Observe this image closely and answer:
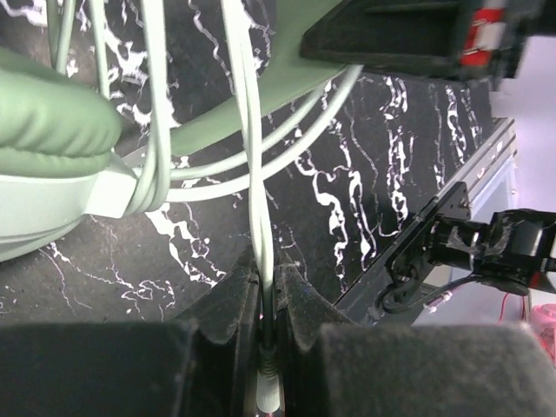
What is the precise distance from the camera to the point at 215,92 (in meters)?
0.272

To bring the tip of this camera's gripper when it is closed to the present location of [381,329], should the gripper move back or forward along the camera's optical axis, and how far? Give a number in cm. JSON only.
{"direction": "back", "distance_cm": 11.6}

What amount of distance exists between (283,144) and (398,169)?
0.178 metres

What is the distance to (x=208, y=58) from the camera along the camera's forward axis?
10.46 inches

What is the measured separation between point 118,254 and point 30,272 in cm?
4.9

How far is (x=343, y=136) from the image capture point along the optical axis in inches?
14.51

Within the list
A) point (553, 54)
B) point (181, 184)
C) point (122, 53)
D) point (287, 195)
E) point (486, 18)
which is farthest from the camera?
point (553, 54)

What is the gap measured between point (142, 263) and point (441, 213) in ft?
1.305

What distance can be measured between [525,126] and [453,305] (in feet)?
1.045

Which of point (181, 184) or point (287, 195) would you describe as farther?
point (287, 195)

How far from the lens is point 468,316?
24.43 inches

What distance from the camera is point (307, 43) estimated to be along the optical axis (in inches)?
7.59

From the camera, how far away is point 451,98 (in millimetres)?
498

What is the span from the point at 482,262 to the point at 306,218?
0.745 feet

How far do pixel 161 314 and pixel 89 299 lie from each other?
0.168 feet

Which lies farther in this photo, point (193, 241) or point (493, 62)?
point (193, 241)

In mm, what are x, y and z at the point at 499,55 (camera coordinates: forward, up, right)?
(138, 56, 81)

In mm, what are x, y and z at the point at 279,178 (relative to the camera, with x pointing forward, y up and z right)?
(321, 25, 1)

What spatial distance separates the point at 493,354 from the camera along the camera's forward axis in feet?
0.105

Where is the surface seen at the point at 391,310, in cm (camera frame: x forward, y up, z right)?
(45.8, -12.5, 13.8)

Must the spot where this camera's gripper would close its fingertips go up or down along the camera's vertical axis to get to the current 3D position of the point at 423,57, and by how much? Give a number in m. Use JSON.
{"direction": "up", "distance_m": 0.083}

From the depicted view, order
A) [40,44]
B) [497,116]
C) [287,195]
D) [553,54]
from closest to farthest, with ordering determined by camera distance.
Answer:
1. [40,44]
2. [287,195]
3. [553,54]
4. [497,116]

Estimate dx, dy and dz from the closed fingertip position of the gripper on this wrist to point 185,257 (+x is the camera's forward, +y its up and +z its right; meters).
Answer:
(0.122, -0.017, -0.063)

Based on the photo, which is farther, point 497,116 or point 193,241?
point 497,116

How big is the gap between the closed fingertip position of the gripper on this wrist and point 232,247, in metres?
0.152

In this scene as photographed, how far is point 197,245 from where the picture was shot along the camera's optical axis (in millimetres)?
277

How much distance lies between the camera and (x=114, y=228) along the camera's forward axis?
0.775 feet
